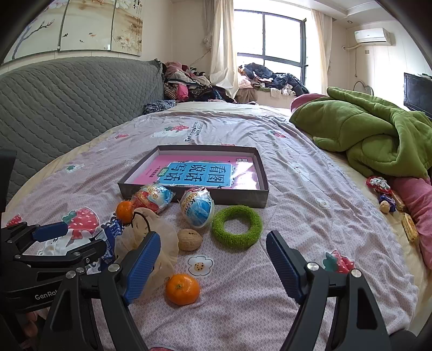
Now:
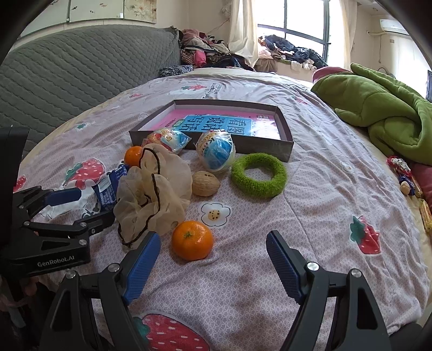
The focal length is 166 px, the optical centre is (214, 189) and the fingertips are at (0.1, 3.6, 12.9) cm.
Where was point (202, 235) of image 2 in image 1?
[190, 285]
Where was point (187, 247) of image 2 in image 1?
[179, 295]
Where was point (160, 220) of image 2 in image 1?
[155, 277]
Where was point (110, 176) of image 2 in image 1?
[105, 231]
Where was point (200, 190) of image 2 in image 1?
[185, 247]
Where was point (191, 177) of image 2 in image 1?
[177, 238]
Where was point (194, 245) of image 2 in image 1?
[184, 293]
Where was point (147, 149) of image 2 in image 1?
[137, 213]
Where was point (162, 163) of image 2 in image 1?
[151, 227]
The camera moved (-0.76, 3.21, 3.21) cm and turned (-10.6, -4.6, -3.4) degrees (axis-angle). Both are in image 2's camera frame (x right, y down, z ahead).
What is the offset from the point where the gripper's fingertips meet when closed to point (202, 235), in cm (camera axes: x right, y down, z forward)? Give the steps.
In image 1: (190, 285)
Lens distortion: too large to triangulate
Depth by eye: about 14.0 cm
Right of the camera = (x - centre x) * depth / focal length = (202 - 214) * 14.0 / 166 = -1.0 cm
Down from the camera = (y - centre y) * depth / focal length = (235 - 189) * 14.0 / 166 = 3.9 cm
Offset = (right, down, depth) - fingertips = (-1.0, 3.9, 14.0) - (0.1, 3.6, 12.9) = (-1.1, 0.3, 1.1) cm
Between the fingers? maybe
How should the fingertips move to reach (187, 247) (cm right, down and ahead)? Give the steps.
In image 1: (179, 295)
Lens distortion: too large to triangulate
Depth by eye: about 13.4 cm
Right of the camera: about -2.3 cm
Down from the camera: about 4.9 cm
Offset = (right, down, depth) - fingertips = (-2.3, 4.9, 13.4) - (0.1, 3.6, 12.9) = (-2.4, 1.3, 0.5) cm
Between the fingers? maybe
